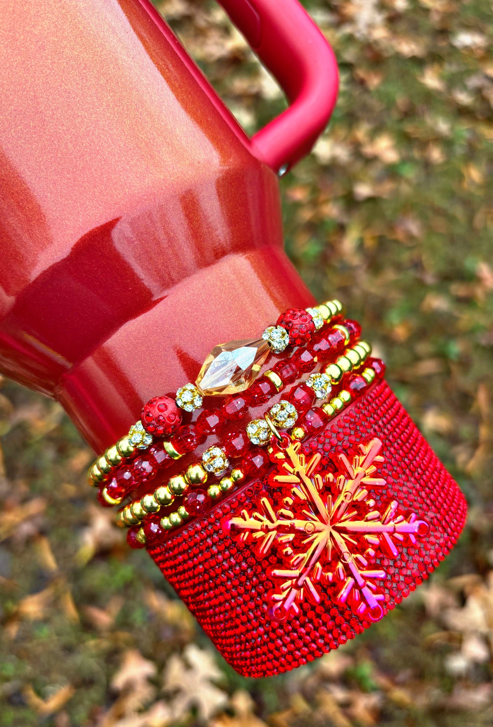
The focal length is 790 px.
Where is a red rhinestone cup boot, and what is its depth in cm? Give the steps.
Pixel: (318, 540)
Endpoints: (202, 627), (433, 455)
Apparent span = sqrt((433 - 202)^2 + (627 - 455)^2) = 288 px
True span: about 7.8 cm
Distance from the camera = focal length * true span / apparent span = 790 * 7.8 / 288 = 21.4 cm
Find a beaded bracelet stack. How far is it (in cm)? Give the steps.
Pixel: (236, 444)
Endpoints: (107, 505), (360, 329)
Apparent span = sqrt((360 - 107)^2 + (505 - 329)^2) = 308 px
True span: about 8.4 cm
Distance from the camera = focal length * true span / apparent span = 790 * 8.4 / 308 = 21.5 cm
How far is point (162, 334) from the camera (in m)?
0.21
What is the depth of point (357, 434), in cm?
22.1
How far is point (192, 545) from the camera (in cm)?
21.9
